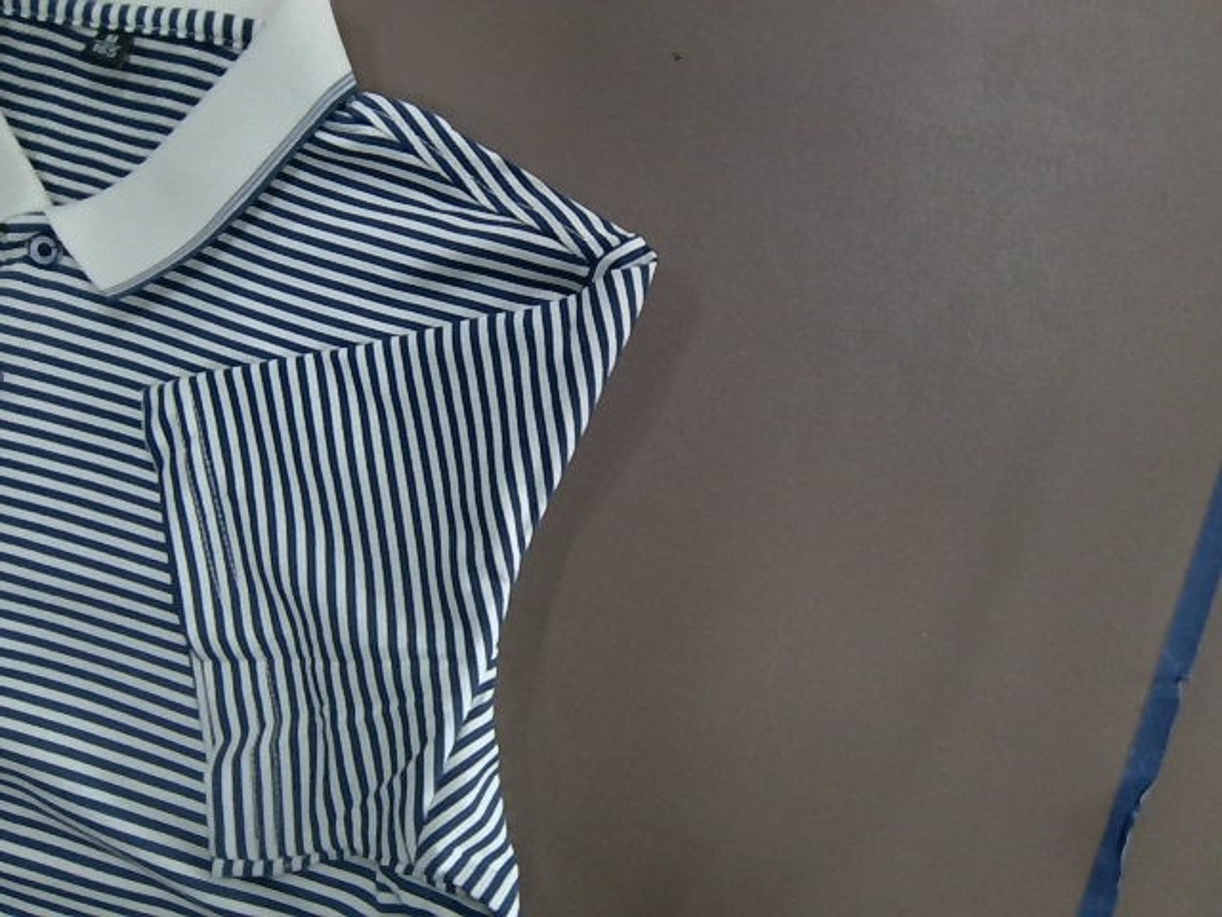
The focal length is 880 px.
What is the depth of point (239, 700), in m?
0.294
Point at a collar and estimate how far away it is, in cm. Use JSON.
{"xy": [138, 228], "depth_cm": 30.9}
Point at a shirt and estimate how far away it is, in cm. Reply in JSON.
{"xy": [312, 335], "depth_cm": 30.7}
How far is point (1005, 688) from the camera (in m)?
0.281
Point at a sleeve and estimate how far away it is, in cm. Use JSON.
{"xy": [358, 491], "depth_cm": 29.8}
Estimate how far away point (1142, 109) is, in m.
0.293
